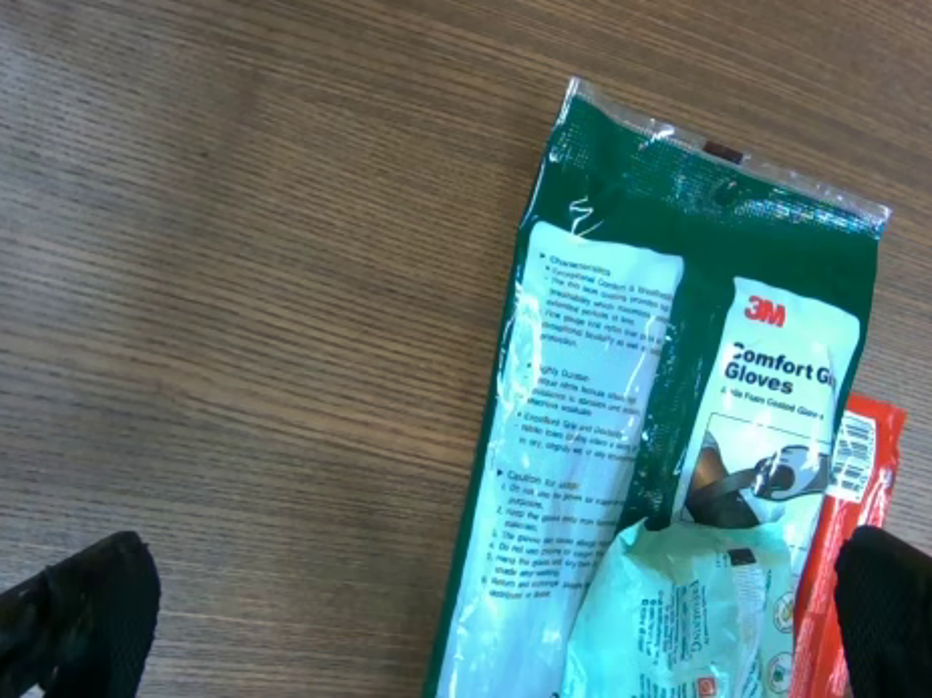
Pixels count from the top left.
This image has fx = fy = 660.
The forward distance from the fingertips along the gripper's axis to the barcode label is 0.128 meters.
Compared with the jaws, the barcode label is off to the right.
